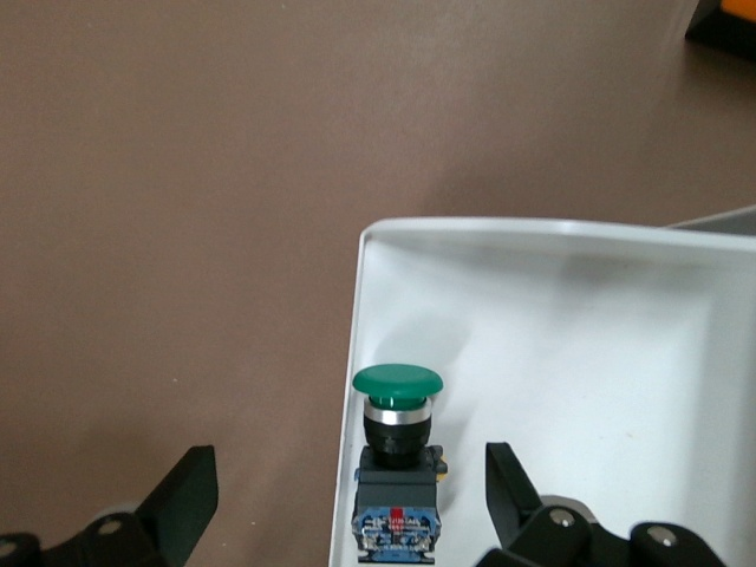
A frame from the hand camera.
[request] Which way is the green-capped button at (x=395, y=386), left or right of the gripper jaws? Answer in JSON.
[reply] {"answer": "right"}
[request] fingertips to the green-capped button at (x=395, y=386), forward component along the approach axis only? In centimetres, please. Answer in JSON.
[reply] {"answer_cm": 2.2}
